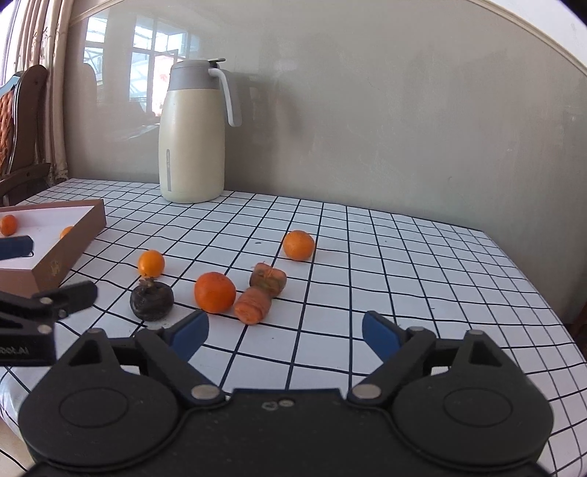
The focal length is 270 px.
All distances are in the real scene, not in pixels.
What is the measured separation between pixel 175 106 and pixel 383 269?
17.40 inches

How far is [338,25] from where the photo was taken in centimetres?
41.5

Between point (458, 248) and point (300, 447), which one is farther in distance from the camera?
point (458, 248)

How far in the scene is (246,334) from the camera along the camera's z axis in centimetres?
23.5

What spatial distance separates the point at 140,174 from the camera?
25.42 inches

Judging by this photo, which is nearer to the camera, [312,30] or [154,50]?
[312,30]

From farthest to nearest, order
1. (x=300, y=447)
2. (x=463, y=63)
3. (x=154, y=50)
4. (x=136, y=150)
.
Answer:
1. (x=136, y=150)
2. (x=154, y=50)
3. (x=463, y=63)
4. (x=300, y=447)

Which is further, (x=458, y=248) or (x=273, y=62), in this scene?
(x=273, y=62)

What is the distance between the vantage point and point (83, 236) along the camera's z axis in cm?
31.7

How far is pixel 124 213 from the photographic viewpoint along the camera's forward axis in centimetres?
44.2

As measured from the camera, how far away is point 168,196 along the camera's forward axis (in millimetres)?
492

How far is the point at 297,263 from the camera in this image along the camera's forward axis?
0.347 m

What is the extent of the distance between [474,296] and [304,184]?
408 millimetres

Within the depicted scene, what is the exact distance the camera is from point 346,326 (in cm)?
25.2

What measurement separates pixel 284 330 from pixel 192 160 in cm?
36.2

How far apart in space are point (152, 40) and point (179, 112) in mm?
318

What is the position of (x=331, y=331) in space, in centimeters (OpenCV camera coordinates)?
(4.2, 7.6, 24.6)

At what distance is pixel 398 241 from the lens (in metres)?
0.429

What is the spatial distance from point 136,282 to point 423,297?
13.34 inches

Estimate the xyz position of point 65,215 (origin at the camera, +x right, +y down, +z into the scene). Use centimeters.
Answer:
(-38.8, -6.2, 36.4)

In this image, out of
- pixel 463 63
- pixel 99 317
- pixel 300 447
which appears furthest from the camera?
pixel 463 63

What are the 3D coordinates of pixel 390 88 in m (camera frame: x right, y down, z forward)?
(0.210, -0.328, 0.458)

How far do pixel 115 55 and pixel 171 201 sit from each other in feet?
1.647
